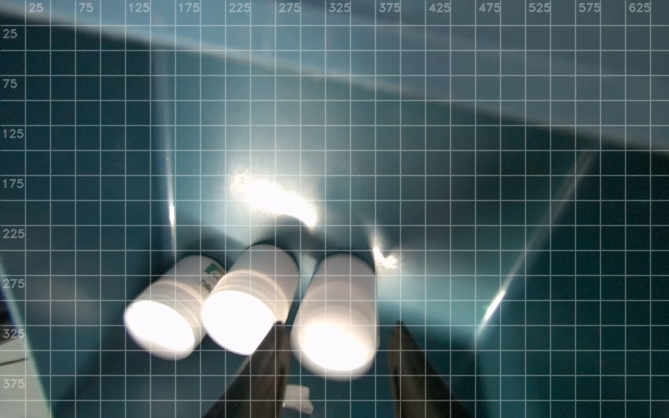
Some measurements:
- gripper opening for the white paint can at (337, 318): 34 mm
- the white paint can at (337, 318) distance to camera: 92 mm
